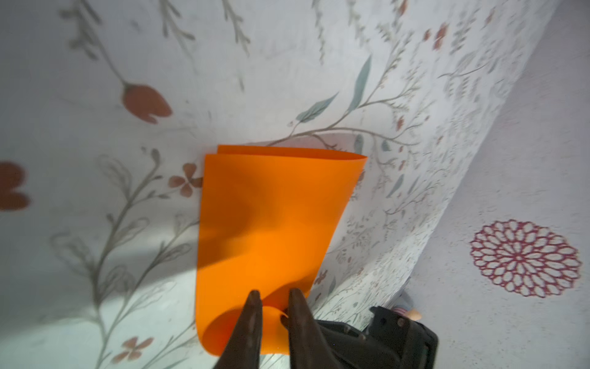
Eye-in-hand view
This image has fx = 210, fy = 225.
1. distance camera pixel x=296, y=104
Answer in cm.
Approx. 9 cm
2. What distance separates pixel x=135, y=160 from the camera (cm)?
Approx. 6 cm
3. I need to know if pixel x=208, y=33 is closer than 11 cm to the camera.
Yes
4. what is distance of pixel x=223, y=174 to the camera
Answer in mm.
Approx. 81 mm
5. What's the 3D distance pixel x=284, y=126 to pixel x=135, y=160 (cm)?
Approx. 6 cm
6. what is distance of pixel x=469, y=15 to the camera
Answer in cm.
Approx. 17 cm
